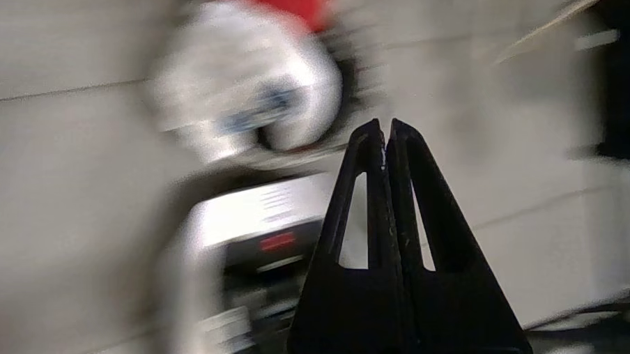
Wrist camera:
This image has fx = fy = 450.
Operator: Is pixel (134, 176) further back in the scene than the white garment near (245, 77)?
(A) Yes (B) No
Robot: (A) Yes
Operator: Along the viewing direction, how far away is pixel (29, 274)?
(A) 108.9 centimetres (B) 62.7 centimetres
Robot: (A) 108.9 centimetres
Operator: Work out how far pixel (351, 92) is from the camera's viewpoint.
(A) 45.1 centimetres (B) 89.8 centimetres
Robot: (B) 89.8 centimetres
Operator: What depth would a depth sensor at the camera report for pixel (105, 315)?
(A) 170.8 centimetres (B) 77.7 centimetres (C) 253.2 centimetres (D) 115.2 centimetres
Robot: (D) 115.2 centimetres
